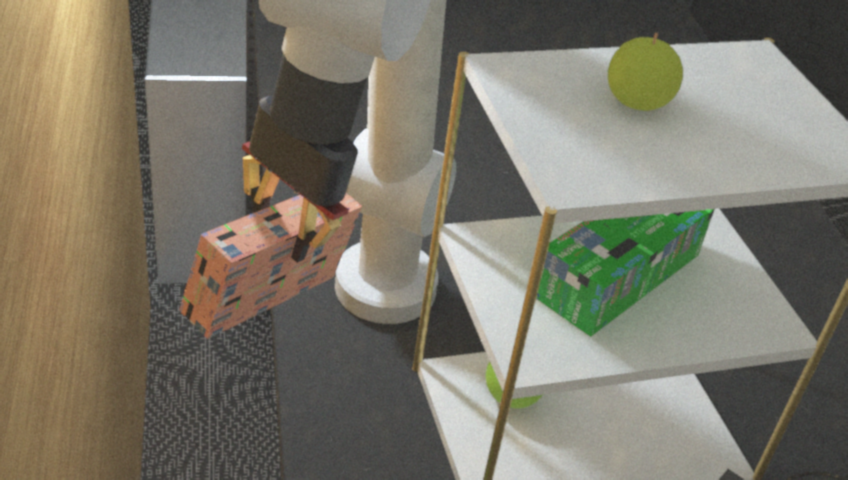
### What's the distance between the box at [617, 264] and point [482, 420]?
About 0.289 m.

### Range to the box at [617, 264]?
About 1.036 m.

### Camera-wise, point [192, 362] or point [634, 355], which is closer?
Point [634, 355].

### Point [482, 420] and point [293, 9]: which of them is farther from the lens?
Point [482, 420].

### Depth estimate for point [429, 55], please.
About 1.120 m.

